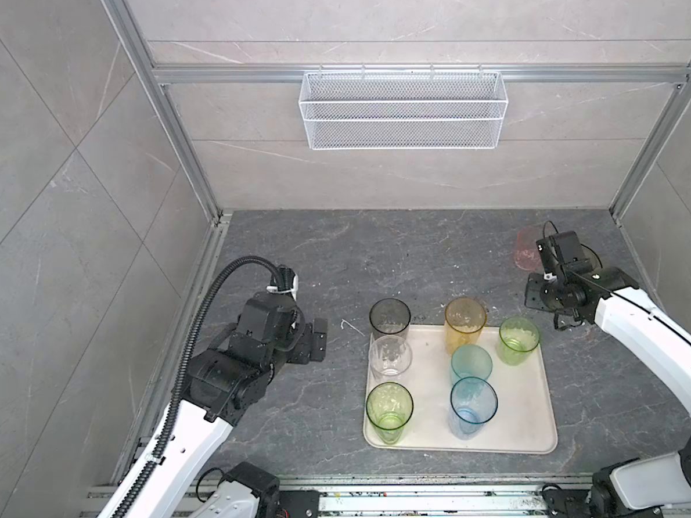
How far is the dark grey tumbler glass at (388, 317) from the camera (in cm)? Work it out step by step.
Edge pixels: (367, 317), (410, 317)
Actual span: about 8.8 cm
Span in the image = 410 - 367 = 43 px
Focal length: about 420 px
Distance = focal length * actual span / span in the image = 420 * 8.8 / 43 = 86.0 cm
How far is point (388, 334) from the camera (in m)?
0.829
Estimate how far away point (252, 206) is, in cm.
126.4
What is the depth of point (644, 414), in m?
0.867
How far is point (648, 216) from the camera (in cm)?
111.2
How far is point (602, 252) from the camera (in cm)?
115.4
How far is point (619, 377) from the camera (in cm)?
92.0
